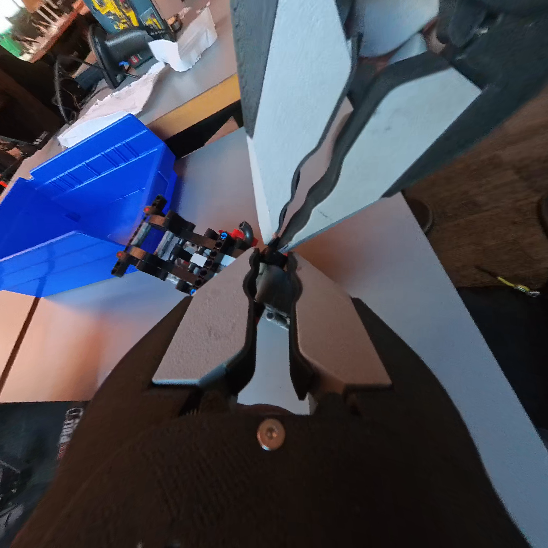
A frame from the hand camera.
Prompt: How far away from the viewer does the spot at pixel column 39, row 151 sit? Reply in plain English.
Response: The spot at pixel column 39, row 151 appears at a camera distance of 21.7 inches.

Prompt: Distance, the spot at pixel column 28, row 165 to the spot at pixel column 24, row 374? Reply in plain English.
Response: As the crow flies, the spot at pixel column 28, row 165 to the spot at pixel column 24, row 374 is 19.7 inches.

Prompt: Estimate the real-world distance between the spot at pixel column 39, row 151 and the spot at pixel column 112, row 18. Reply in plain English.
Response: The distance from the spot at pixel column 39, row 151 to the spot at pixel column 112, row 18 is 13.3 inches.

